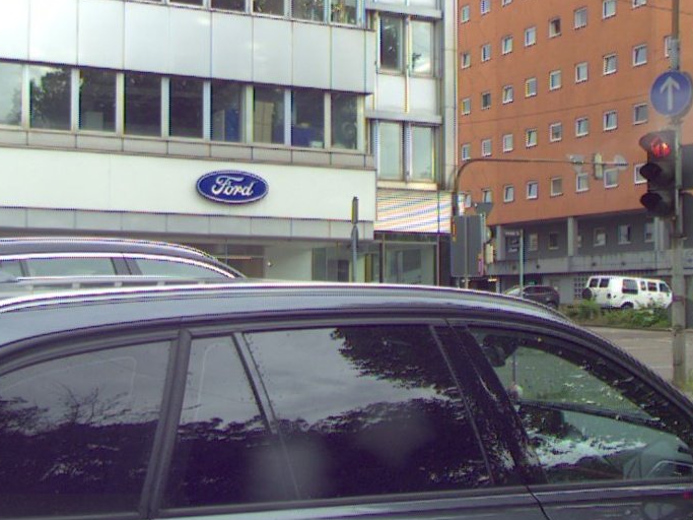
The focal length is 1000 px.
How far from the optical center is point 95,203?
82.7 feet

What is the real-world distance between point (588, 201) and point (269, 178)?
52211mm

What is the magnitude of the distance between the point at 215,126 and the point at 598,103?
52840 millimetres

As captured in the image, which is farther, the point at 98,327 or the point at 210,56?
the point at 210,56

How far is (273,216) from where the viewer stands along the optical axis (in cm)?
2778

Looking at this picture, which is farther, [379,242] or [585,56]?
[585,56]

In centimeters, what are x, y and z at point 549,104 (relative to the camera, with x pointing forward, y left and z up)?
(7987, -1525, 1150)

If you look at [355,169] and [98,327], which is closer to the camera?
[98,327]

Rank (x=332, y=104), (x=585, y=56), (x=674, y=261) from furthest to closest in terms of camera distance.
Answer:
(x=585, y=56)
(x=674, y=261)
(x=332, y=104)

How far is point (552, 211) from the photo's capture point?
8222 cm

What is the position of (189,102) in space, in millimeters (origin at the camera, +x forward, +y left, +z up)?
(33078, 5311, 5096)

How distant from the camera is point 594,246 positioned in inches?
2959

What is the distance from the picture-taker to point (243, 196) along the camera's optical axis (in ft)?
89.4

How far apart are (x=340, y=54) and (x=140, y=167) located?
6.91 metres

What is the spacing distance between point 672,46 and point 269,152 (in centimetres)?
4904

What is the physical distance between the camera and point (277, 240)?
31.6 meters

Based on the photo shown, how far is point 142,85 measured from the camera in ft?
90.8

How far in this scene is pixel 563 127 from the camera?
78.3 meters

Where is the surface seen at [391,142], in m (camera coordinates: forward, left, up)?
(34.93, -1.44, 3.89)

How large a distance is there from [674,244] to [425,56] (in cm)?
3892

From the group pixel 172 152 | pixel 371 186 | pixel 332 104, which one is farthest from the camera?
pixel 371 186

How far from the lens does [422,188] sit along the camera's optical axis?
3436 cm

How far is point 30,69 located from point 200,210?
663 centimetres
